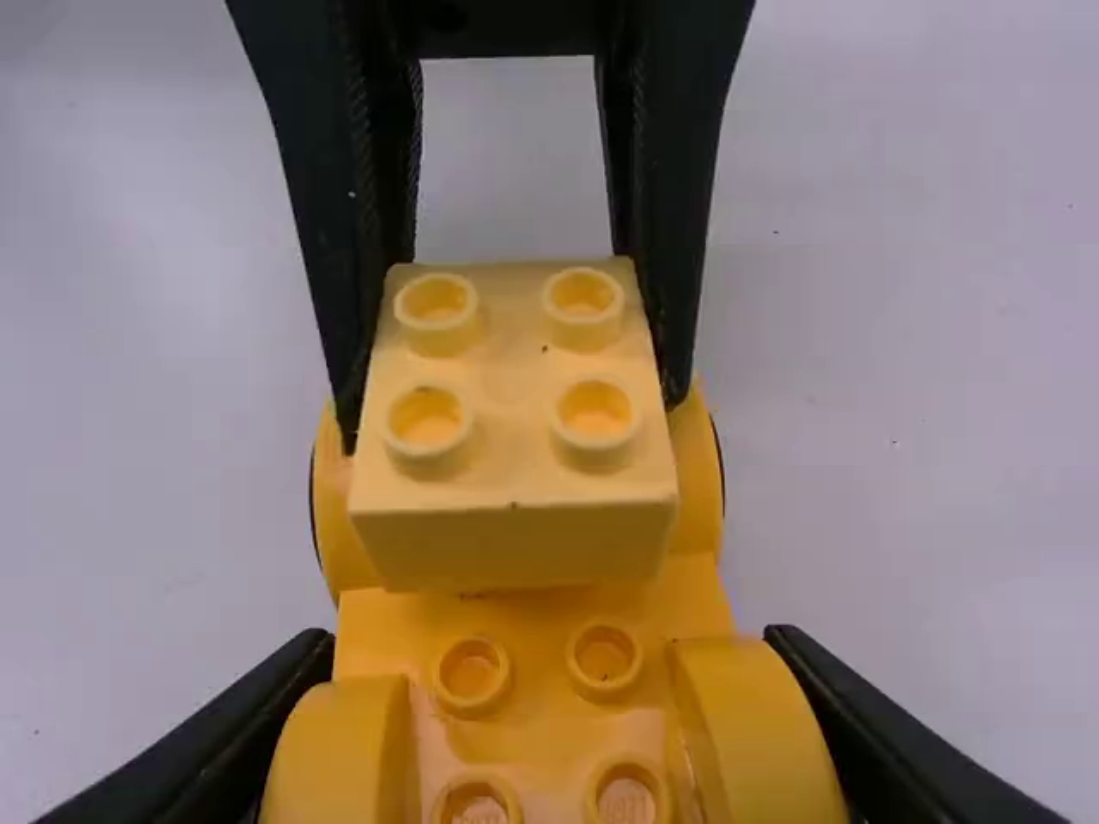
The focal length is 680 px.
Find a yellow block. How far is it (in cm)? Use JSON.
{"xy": [512, 464], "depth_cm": 7.2}
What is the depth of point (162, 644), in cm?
10.5
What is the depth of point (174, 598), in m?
0.110
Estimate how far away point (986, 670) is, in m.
0.100
